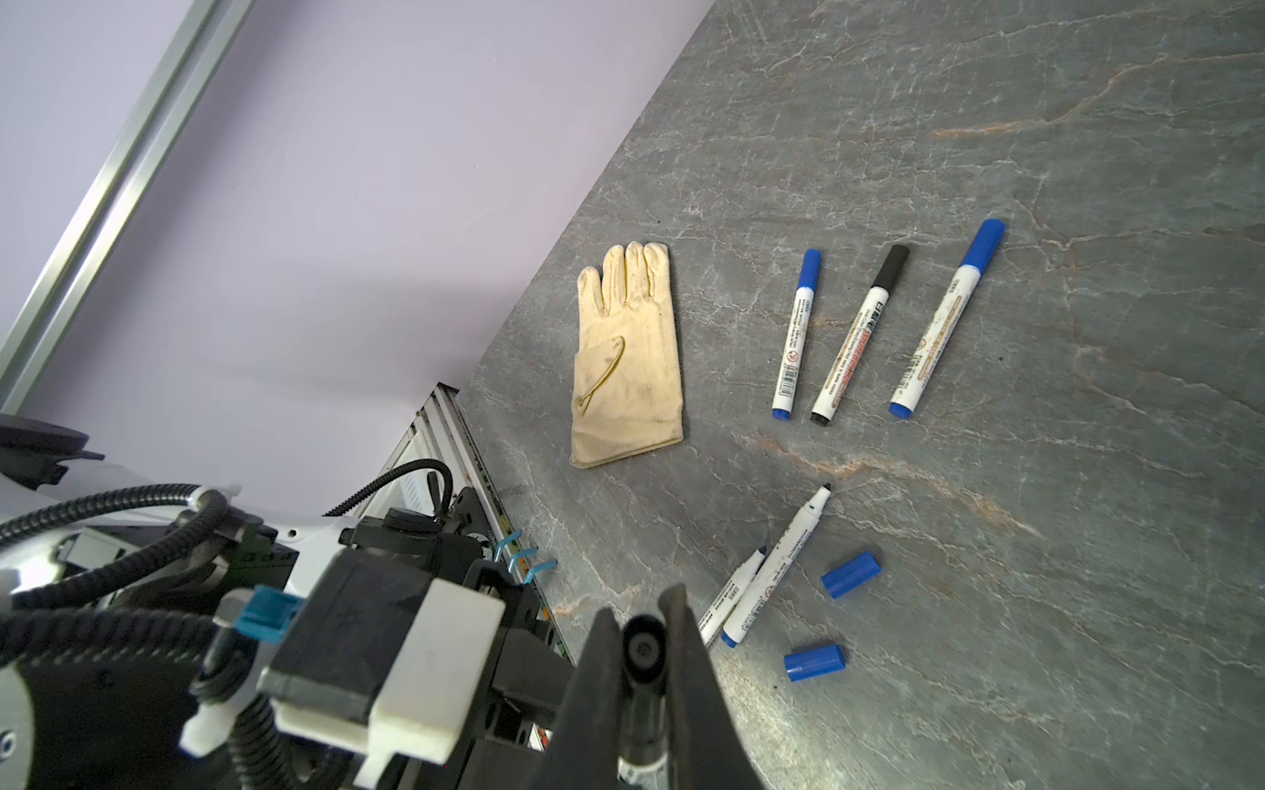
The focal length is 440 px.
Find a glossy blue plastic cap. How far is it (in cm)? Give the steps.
Location: (990, 234)
Opposite edges: (973, 266), (998, 219)
Size in pixels = sqrt((998 - 973)**2 + (266 - 219)**2) = 53 px
Real size ~ 3.4 cm
Depth = focal length * real size / size in pixels = 440 * 3.4 / 53 = 28.2 cm
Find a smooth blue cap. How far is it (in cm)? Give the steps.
Location: (814, 662)
Opposite edges: (786, 669), (843, 656)
Size in pixels = sqrt((843 - 786)**2 + (669 - 656)**2) = 58 px
Real size ~ 3.5 cm
Depth = focal length * real size / size in pixels = 440 * 3.5 / 58 = 26.6 cm
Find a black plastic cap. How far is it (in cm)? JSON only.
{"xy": [898, 253], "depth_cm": 32.4}
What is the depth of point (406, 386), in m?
0.680
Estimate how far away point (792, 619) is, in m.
0.294
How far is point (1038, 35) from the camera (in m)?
0.328
